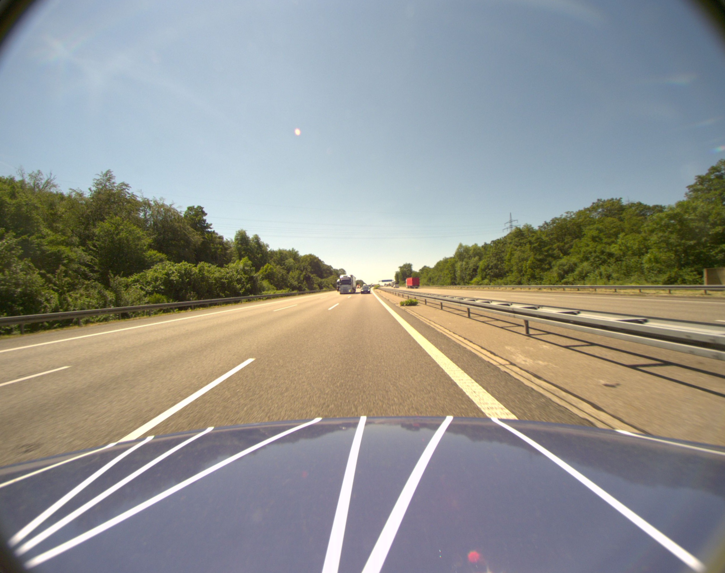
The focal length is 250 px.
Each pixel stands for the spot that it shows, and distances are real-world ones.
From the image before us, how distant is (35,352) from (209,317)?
7947mm

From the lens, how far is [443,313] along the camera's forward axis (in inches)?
531

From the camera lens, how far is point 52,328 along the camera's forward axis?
13.3 meters

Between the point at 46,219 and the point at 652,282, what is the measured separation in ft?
203

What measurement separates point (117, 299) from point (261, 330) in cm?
1535

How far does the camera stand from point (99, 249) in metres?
42.8

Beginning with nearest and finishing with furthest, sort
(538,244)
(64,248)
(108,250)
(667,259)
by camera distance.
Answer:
(667,259)
(64,248)
(108,250)
(538,244)

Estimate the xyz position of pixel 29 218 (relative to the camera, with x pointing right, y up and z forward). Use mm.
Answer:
(-32019, 6785, 24345)

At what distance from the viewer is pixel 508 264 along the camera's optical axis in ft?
149

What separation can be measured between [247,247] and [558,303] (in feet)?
236

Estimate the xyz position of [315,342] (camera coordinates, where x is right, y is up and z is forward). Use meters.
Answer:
(-1.46, -1.59, 7.68)

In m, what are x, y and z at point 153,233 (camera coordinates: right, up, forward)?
(-42.66, 11.36, 51.66)

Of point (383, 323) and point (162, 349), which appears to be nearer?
point (162, 349)

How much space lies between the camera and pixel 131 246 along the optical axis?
3808cm

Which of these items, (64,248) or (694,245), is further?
(64,248)

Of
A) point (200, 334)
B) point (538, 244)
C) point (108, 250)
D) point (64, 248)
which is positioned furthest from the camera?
point (538, 244)

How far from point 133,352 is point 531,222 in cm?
5980

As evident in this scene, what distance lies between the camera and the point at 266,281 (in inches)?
1769

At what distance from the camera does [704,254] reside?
2112 centimetres

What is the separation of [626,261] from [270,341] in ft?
119

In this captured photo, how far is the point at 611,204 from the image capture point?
71.1 metres

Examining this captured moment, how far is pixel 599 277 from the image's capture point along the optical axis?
27.7 meters

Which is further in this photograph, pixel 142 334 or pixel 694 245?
pixel 694 245
